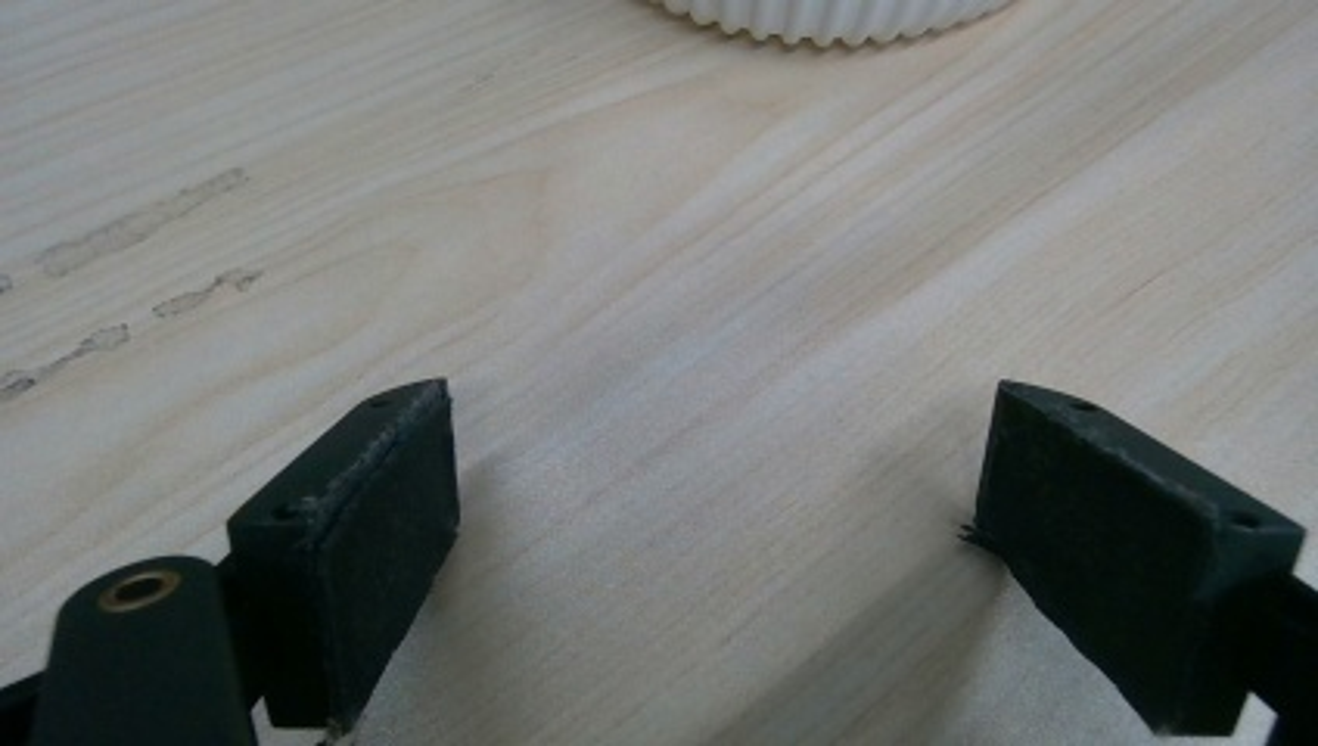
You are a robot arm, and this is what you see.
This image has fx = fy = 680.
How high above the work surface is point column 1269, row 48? Approx. 0 millimetres.
